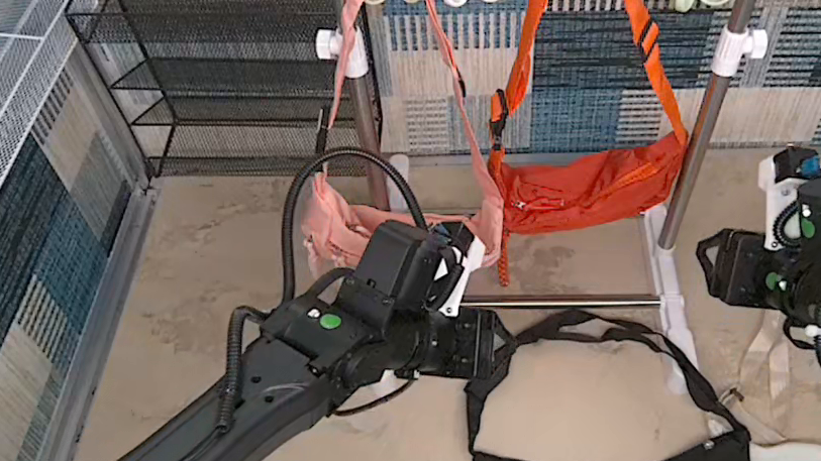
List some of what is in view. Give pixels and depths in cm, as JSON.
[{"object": "black mesh shelf rack", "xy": [231, 39], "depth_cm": 109.2}]
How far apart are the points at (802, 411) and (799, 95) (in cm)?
50.3
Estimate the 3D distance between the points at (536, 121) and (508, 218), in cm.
31.4
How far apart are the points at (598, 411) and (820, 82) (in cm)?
62.4
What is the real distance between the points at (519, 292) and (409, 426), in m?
0.249
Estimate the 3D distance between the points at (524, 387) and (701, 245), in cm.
32.4
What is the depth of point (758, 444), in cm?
89.7
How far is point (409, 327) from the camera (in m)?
0.655
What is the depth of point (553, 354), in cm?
99.8
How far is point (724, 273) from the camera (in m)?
0.702
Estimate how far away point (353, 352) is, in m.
0.566
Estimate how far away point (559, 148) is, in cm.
125.7
